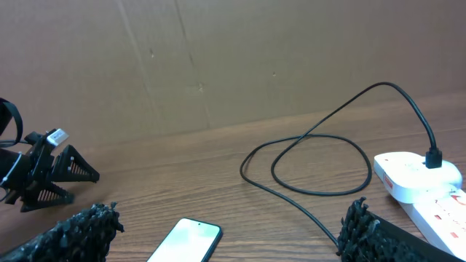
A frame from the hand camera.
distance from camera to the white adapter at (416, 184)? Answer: 260 mm
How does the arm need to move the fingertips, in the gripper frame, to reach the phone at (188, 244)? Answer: left by 58 mm; down by 199 mm; forward by 150 mm
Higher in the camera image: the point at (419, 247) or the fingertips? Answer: the fingertips
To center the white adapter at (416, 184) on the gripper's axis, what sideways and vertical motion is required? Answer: right by 206 mm; down by 92 mm
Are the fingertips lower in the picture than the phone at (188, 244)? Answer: no
